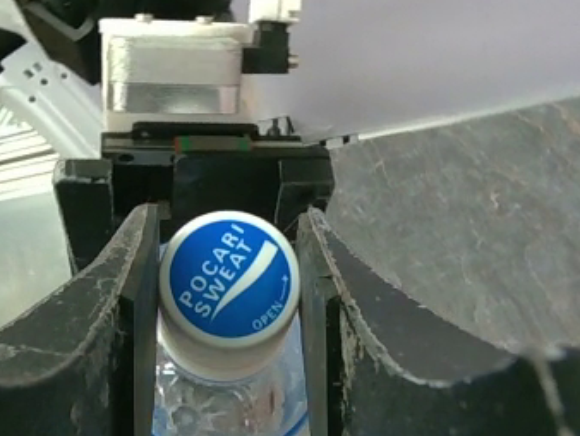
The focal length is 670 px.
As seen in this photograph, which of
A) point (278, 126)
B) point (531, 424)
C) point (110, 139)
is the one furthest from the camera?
point (278, 126)

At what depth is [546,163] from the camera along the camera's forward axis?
69.4cm

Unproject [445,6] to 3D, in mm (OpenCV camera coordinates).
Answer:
(176, -241, 755)

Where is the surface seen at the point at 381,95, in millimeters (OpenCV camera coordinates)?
(115, -155, 847)

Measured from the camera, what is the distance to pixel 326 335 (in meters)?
0.083

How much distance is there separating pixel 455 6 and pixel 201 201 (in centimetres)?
58.0

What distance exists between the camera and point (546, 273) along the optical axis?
1.993ft

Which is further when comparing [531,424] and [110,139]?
[110,139]

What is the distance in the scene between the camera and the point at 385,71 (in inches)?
32.33

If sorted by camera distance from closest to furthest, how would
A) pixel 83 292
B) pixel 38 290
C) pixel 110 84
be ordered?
pixel 83 292
pixel 110 84
pixel 38 290

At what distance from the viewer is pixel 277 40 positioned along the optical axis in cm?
21.5

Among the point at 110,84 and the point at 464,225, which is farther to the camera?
the point at 464,225

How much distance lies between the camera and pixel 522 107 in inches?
30.23

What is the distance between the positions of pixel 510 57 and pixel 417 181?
0.672ft

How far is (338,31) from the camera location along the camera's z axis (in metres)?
0.788

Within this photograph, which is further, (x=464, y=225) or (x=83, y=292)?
(x=464, y=225)

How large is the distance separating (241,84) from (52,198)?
751mm

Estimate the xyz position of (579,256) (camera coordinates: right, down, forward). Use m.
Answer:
(0.250, 0.032, 0.609)

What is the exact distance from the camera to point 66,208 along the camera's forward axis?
0.794ft

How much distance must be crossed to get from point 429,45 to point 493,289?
32.1cm

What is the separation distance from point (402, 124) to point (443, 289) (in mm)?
302

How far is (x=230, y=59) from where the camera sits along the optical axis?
20.4 cm

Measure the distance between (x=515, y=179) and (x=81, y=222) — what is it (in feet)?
1.770
